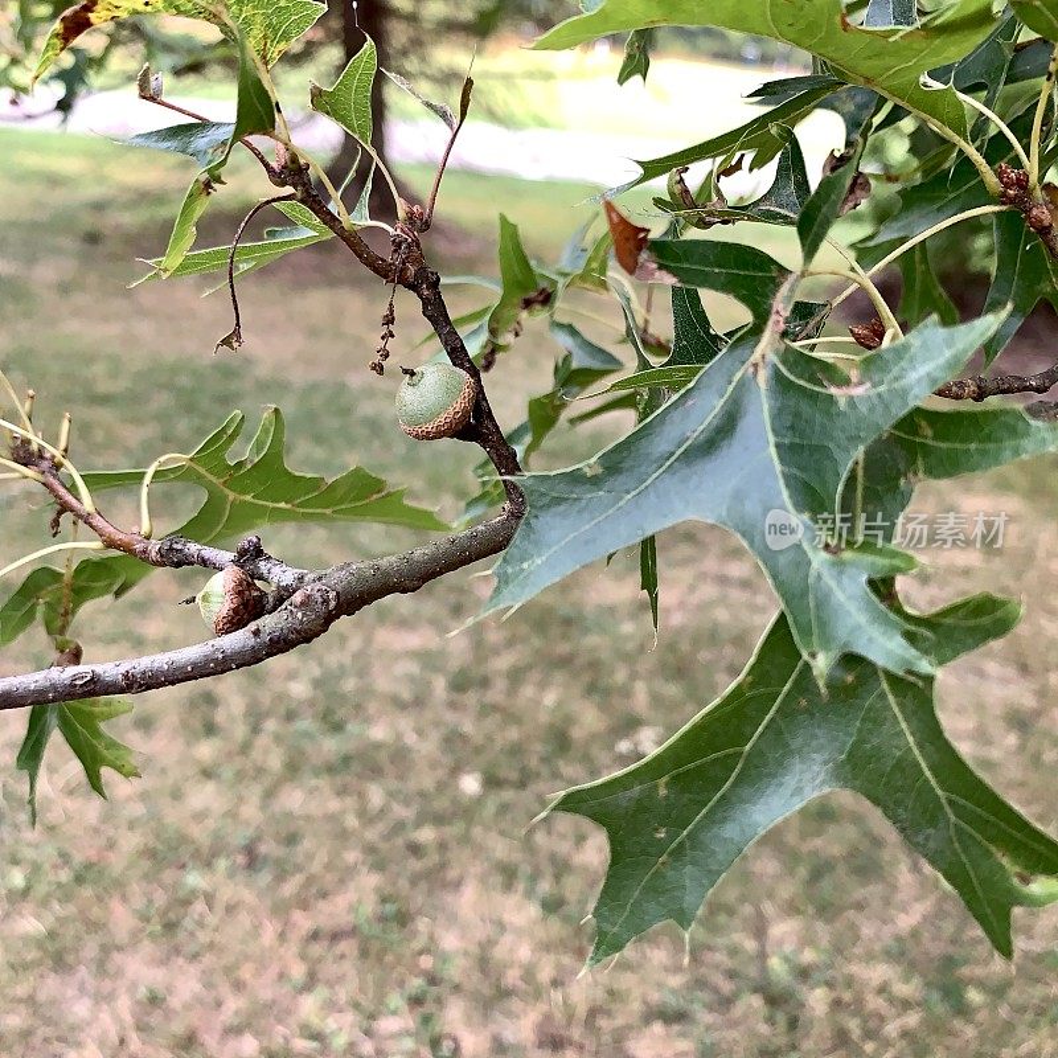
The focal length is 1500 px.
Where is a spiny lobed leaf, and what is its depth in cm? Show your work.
Position in the image: (747, 466)
Endpoints: (497, 577), (997, 319)
Span in the image = sqrt((997 - 497)^2 + (577 - 319)^2) = 563 px
Real span: about 7.9 cm
Distance from the camera = focal length * real span / span in the image = 1500 * 7.9 / 563 = 21.0 cm
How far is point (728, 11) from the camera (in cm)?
20.8
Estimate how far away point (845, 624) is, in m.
0.196
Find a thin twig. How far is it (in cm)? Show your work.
Position in the image: (240, 232)
Endpoints: (214, 352), (266, 199)
Span in the image = sqrt((266 - 214)^2 + (352 - 199)^2) = 162 px
Real span: about 2.6 cm
Distance from the camera = focal length * real span / span in the image = 1500 * 2.6 / 162 = 24.1 cm
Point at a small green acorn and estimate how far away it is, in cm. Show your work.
Position in the image: (435, 401)
Endpoints: (401, 425), (470, 377)
Span in the image = sqrt((470 - 401)^2 + (425 - 377)^2) = 84 px
Real span: about 1.4 cm
Distance from the camera = focal length * real span / span in the image = 1500 * 1.4 / 84 = 25.0 cm
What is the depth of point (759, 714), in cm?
22.5
